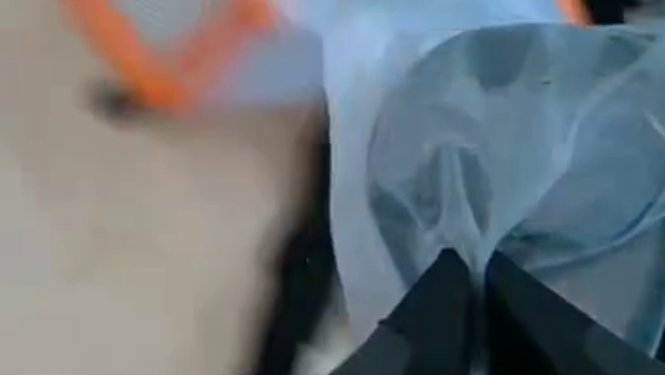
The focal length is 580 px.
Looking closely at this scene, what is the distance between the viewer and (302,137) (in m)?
0.289

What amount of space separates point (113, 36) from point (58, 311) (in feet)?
0.401

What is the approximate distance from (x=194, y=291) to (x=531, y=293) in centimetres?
19.0

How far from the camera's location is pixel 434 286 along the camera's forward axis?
3.35 inches

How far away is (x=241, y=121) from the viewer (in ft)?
0.925

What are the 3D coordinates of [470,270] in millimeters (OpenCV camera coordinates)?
(23, 13, 92)

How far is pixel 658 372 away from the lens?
5.9 centimetres

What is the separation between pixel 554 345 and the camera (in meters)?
0.065

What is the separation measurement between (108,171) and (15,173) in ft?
0.106

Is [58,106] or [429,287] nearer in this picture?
[429,287]

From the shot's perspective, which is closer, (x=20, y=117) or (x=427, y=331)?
(x=427, y=331)

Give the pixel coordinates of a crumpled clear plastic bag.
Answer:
(540, 153)

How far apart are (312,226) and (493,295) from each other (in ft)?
0.624

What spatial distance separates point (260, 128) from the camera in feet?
0.931

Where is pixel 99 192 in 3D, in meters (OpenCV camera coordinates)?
(-0.093, 0.002, 0.252)

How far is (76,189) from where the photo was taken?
0.819 ft

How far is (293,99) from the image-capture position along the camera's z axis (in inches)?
11.58
